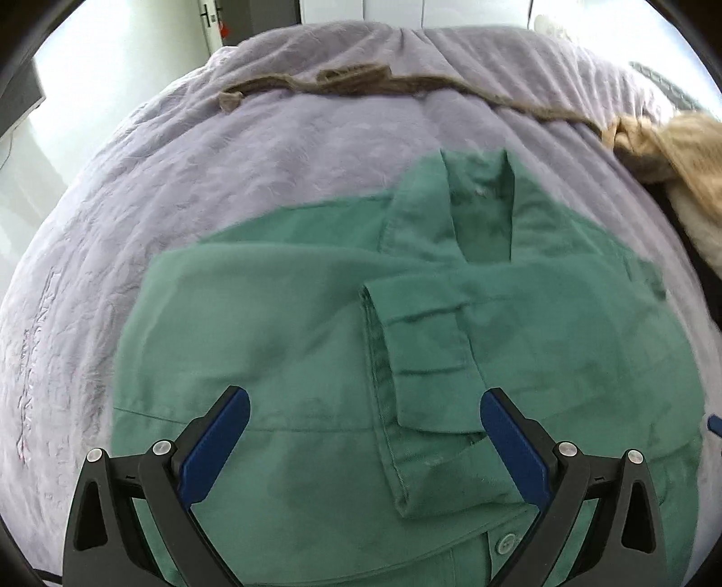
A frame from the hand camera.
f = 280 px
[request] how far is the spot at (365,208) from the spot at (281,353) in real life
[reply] About 4.5 inches
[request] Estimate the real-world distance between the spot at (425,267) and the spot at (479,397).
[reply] About 3.4 inches
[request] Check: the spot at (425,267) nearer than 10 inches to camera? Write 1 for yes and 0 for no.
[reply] 1
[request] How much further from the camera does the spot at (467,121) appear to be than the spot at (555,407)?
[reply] About 5.5 inches
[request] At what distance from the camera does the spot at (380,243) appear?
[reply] About 6.8 inches
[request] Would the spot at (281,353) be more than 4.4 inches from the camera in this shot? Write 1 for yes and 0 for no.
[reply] 1
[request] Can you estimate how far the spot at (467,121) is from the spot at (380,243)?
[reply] About 9.8 inches
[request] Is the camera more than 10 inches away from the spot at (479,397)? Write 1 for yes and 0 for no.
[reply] 0
